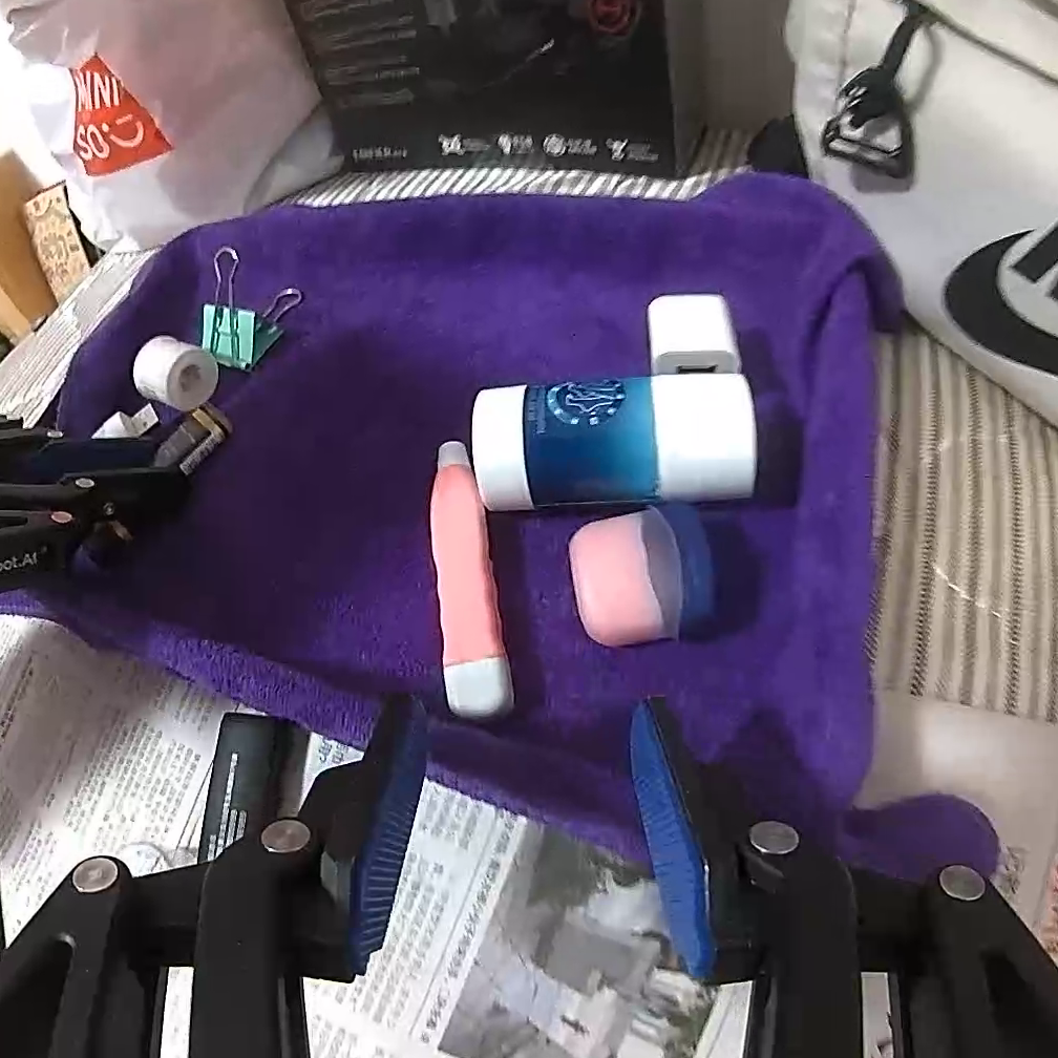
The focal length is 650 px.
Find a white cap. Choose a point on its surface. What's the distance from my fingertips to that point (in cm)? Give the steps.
Where the fingertips would meet: pixel (535, 728), depth ≈ 12.9 cm
White cap: pixel (705, 416), depth ≈ 15.9 cm
Forward = object depth − fingertip depth = 15.9 − 12.9 = 3.0 cm
Right of the fingertips ≈ 4.4 cm
Down from the fingertips ≈ -7.1 cm
Total distance = √(forward² + right² + down²) = √(3.0² + 4.4² + (-7.1)²) = 8.9 cm
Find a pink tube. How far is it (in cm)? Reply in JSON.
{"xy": [472, 643], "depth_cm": 16.4}
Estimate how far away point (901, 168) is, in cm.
16.0
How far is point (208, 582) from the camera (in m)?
0.205
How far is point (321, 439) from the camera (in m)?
0.228
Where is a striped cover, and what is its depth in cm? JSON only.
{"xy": [1032, 591], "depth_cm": 15.5}
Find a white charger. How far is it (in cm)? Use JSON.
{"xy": [694, 336], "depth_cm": 18.6}
